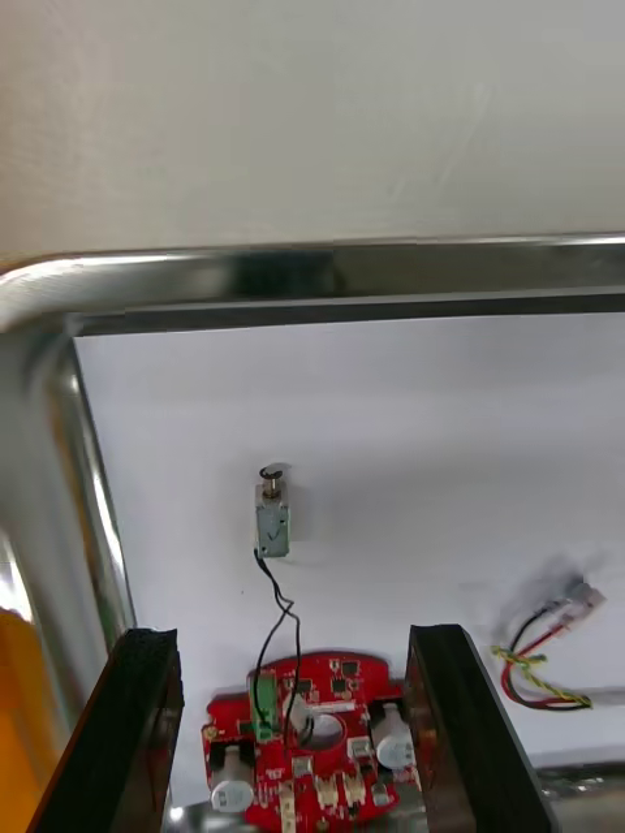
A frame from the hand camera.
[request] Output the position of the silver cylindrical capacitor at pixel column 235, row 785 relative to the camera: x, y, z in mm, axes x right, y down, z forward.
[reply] (-23, 138, 183)
